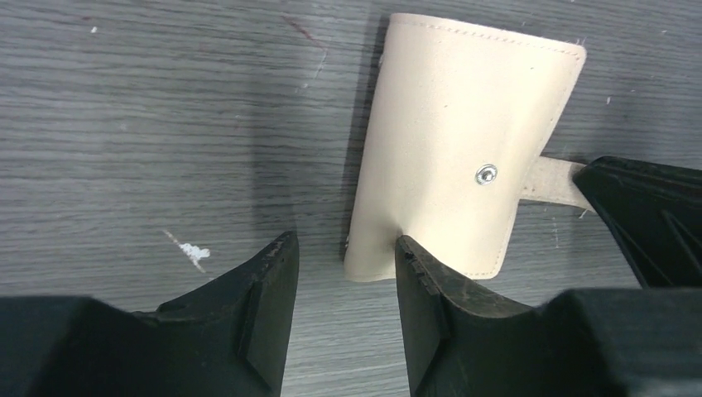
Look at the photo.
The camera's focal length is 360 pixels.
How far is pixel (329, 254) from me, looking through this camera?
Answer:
158 millimeters.
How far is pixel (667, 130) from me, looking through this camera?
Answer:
182 millimeters.
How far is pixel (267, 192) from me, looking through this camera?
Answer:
142 millimeters.
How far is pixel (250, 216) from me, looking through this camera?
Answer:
143 millimeters.
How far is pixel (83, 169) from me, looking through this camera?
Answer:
123 millimeters.
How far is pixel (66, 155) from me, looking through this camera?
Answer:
120 millimeters.
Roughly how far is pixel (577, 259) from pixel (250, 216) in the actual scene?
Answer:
177 millimeters.
